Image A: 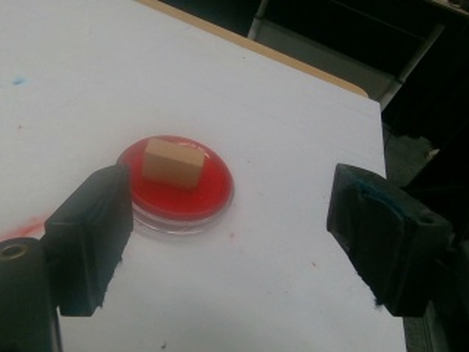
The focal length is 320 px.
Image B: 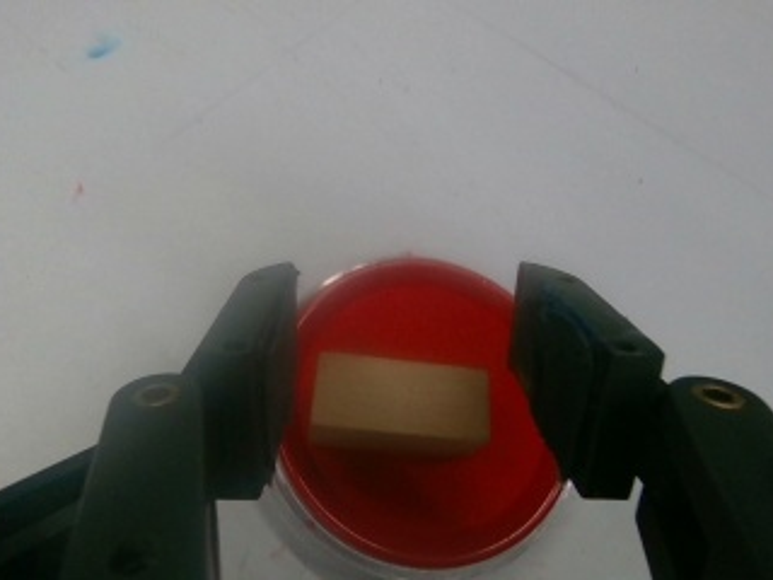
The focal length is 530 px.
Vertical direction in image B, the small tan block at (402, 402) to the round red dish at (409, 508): down.
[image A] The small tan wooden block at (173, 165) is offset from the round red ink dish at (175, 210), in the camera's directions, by 0.0 inches left, 1.1 inches up and 0.0 inches forward.
